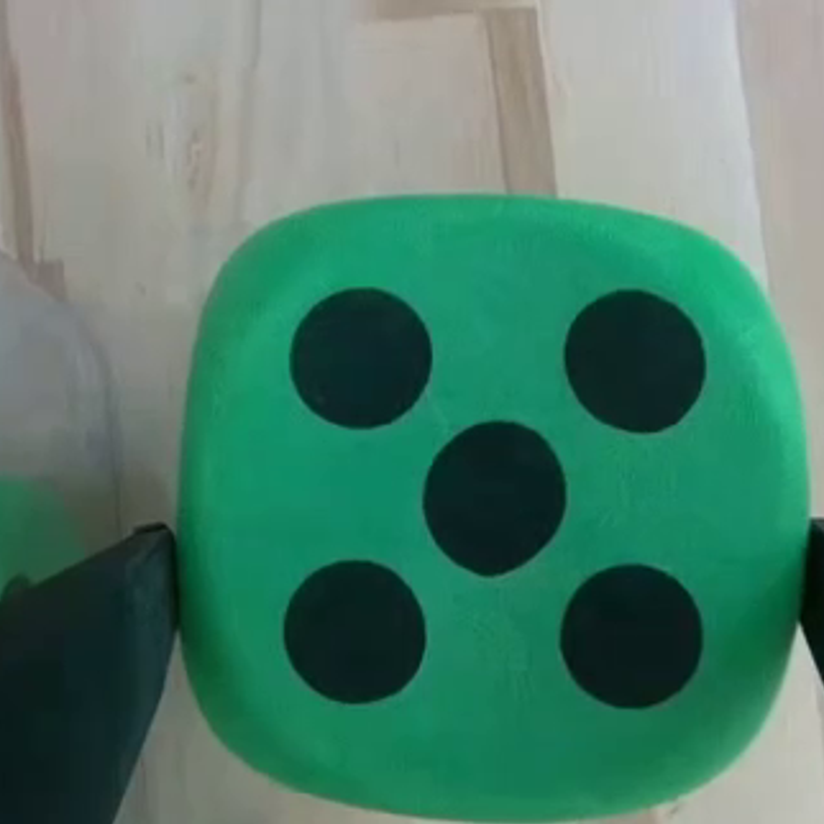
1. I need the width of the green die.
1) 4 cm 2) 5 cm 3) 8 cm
3) 8 cm
